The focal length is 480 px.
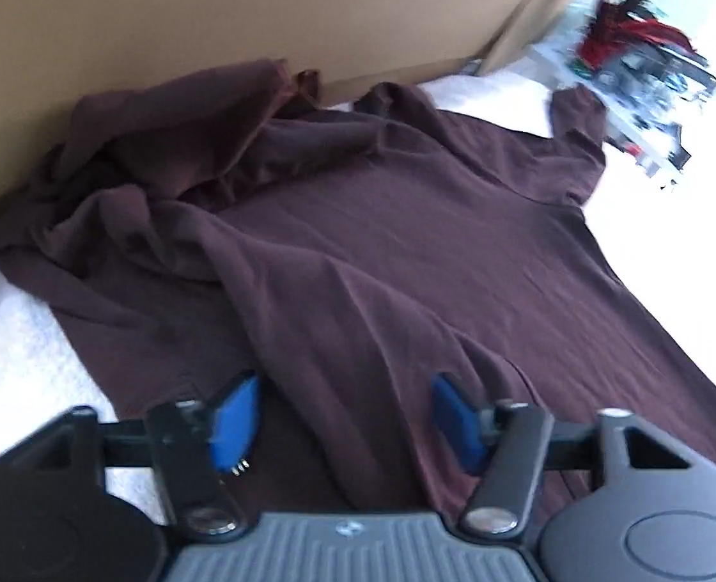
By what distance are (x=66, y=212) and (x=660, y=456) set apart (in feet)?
0.644

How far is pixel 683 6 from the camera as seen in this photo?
0.797 metres

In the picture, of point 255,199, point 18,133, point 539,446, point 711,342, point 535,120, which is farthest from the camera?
point 535,120

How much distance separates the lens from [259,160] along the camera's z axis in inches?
8.23

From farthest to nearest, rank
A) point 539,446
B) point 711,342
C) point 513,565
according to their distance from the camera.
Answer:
point 711,342 > point 539,446 > point 513,565

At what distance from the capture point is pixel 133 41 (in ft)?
0.493

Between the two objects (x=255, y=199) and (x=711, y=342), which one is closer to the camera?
(x=255, y=199)

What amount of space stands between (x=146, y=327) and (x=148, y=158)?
0.203 feet

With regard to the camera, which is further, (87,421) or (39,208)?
(39,208)

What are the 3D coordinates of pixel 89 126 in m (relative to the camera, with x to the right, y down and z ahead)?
(-0.094, -0.056, 0.142)

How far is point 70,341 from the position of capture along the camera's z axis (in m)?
0.152

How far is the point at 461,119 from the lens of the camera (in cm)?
34.0

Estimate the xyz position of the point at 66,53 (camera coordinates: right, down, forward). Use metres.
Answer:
(-0.103, -0.083, 0.131)

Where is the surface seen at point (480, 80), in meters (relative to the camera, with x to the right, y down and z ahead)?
(0.121, -0.204, 0.428)

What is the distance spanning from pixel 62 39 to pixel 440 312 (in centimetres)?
19.9

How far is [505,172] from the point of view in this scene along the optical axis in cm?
32.2

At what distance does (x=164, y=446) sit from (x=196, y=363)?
79mm

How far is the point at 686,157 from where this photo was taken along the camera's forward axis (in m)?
0.504

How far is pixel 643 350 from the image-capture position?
0.273 meters

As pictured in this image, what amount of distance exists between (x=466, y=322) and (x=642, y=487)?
0.549 feet

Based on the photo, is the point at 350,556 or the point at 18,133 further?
the point at 18,133

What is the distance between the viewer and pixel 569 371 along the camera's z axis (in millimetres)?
236

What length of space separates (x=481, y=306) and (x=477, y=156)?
0.426ft
